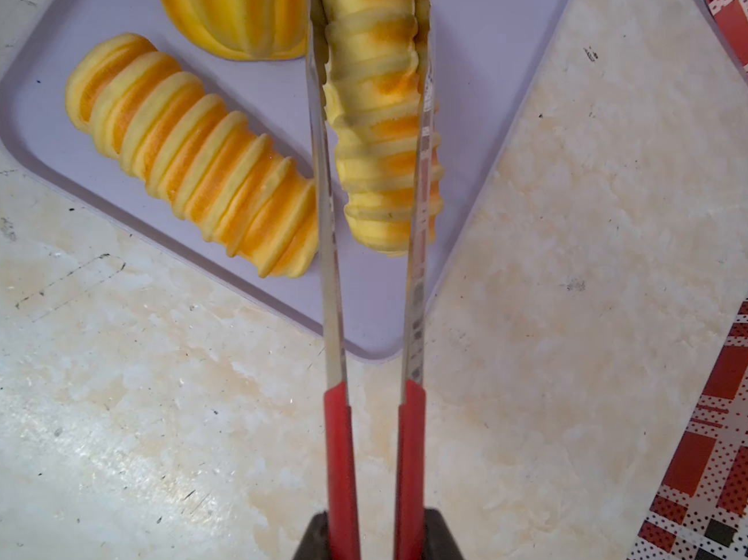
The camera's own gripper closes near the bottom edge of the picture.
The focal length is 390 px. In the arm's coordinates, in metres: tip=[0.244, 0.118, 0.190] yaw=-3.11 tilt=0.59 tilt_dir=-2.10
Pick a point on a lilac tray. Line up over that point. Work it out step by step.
Lilac tray: pixel (492, 27)
Going straight down, the gripper lands at: (283, 410)
Gap right in the image ≈ 0.157 m
Gap up in the image ≈ 0.271 m
Image right, in the arm's axes = (cos(yaw), sin(yaw)) = (cos(-3.11), sin(-3.11)) = (-1.000, -0.032)
Image up, in the arm's axes = (-sin(yaw), cos(yaw)) = (0.032, -1.000)
Move = gap right × image right + gap up × image up = 0.157 × (-1.000, -0.032) + 0.271 × (0.032, -1.000) = (-0.148, -0.276) m
Target = tip + move = (0.244, 0.118) + (-0.148, -0.276) = (0.096, -0.158) m
Distance to move = √((-0.148)² + (-0.276)²) = 0.313 m
Already lined up (within 0.02 m)? 0.313 ≥ 0.02, so no
